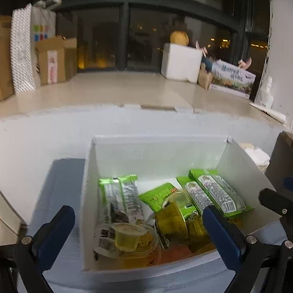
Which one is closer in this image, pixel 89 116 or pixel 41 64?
pixel 89 116

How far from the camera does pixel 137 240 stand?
0.560ft

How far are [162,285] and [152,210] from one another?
0.443 ft

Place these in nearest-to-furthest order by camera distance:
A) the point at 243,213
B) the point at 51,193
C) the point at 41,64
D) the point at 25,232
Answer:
the point at 243,213 → the point at 51,193 → the point at 41,64 → the point at 25,232

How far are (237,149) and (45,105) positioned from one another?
1.557 ft

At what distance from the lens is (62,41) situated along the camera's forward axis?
0.449 meters

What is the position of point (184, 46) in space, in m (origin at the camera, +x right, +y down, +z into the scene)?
(0.179, -0.475, 0.605)

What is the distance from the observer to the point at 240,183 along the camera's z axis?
0.892ft

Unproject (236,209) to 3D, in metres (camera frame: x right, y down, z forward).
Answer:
(0.163, 0.107, 0.227)

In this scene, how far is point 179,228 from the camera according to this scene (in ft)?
0.680

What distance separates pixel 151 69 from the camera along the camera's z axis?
823 millimetres

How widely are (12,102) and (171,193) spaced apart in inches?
23.11

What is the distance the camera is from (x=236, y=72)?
61.9 centimetres

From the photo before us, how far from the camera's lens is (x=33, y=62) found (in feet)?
1.446

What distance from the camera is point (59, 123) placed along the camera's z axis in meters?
0.340

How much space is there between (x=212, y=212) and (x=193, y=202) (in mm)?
190

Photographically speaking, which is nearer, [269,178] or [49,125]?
[49,125]

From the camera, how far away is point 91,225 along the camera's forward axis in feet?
0.537

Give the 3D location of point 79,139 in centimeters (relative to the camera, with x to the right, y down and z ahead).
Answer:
(-17.1, -2.1, 37.4)

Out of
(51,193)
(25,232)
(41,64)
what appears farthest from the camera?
(25,232)

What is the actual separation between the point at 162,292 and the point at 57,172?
335mm

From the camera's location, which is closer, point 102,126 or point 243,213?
point 243,213
